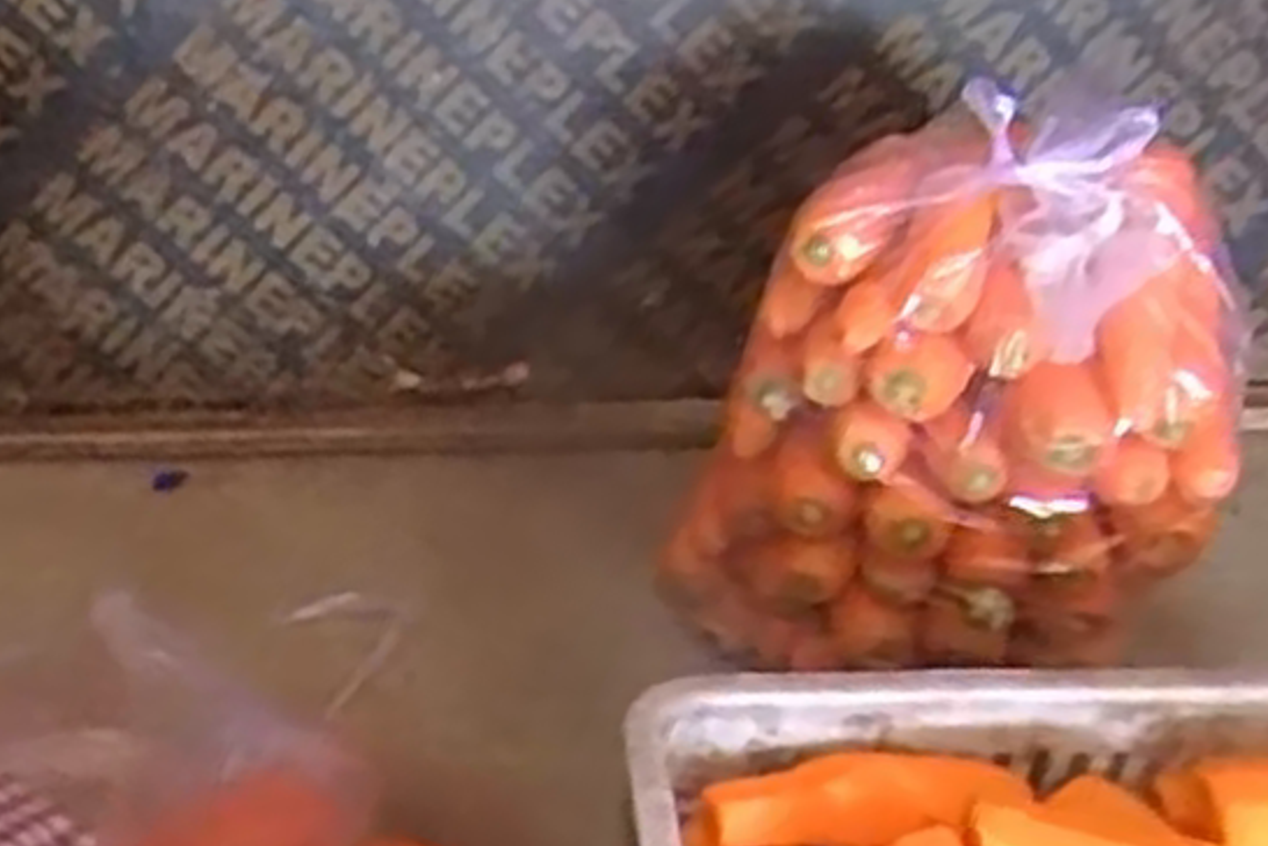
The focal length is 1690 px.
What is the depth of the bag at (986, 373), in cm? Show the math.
Opposite edges: (971, 80), (971, 666)
Actual size ≈ 29.8 cm
Apparent size = 666 − 80 = 586 px
Distance from the camera = focal length × actual size ÷ apparent size = 1690 × 29.8 ÷ 586 = 85.9 cm
